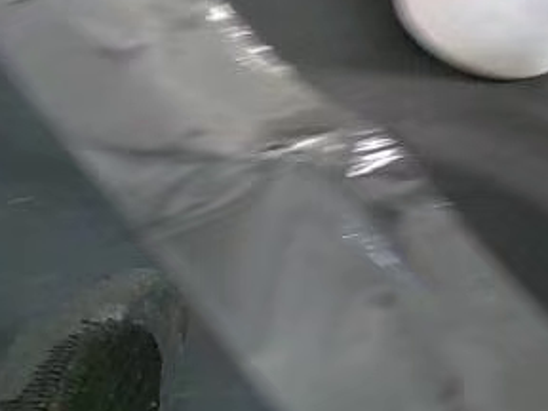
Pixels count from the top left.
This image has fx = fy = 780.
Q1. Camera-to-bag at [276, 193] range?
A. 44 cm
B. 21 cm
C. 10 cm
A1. B.

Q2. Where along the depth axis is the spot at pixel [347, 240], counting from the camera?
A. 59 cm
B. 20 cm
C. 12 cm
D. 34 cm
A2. B.

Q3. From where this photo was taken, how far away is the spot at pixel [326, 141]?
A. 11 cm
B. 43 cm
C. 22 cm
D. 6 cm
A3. C.

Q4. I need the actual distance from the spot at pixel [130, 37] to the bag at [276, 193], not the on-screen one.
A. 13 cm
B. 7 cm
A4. B.

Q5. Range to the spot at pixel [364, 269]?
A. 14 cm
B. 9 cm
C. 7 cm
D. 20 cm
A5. D.

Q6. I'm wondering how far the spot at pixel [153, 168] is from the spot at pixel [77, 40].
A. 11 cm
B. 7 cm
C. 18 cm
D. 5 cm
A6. D.

